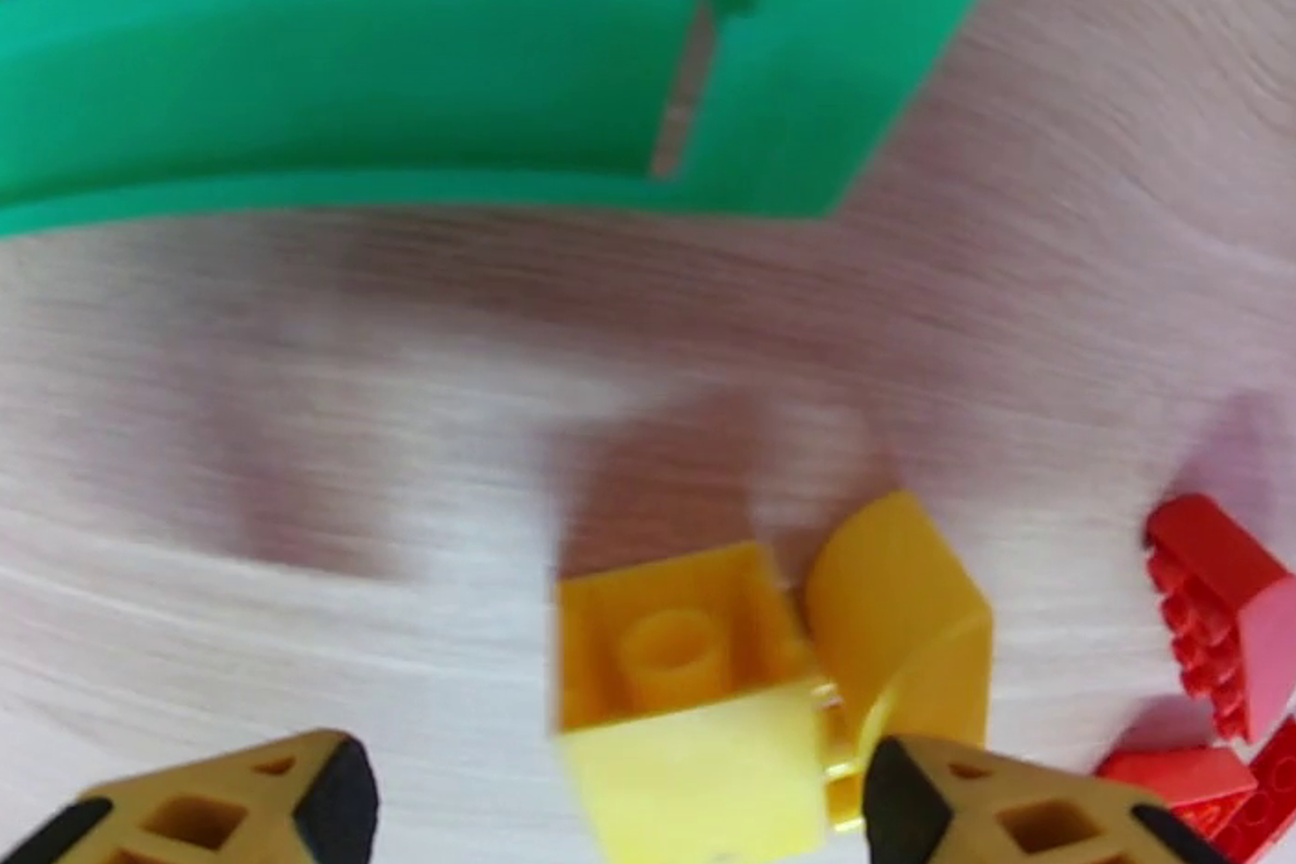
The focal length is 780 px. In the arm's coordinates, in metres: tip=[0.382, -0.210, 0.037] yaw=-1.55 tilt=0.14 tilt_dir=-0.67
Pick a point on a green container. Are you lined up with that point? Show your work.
Green container: at (472, 45)
Going straight down, the gripper lands at: (632, 777)
Gap right in the image ≈ -0.013 m
Gap up in the image ≈ 0.082 m
Image right, in the arm's axes = (cos(yaw), sin(yaw)) = (cos(-1.55), sin(-1.55)) = (0.021, -1.000)
Image up, in the arm's axes = (-sin(yaw), cos(yaw)) = (1.000, 0.021)
Move = gap right × image right + gap up × image up = -0.013 × (0.021, -1.000) + 0.082 × (1.000, 0.021) = (0.082, 0.015) m
Target = tip + move = (0.382, -0.210) + (0.082, 0.015) = (0.464, -0.195) m
Length of the move = √(0.082² + 0.015²) = 0.083 m
Lined up (within 0.02 m)? 0.083 ≥ 0.02, so no
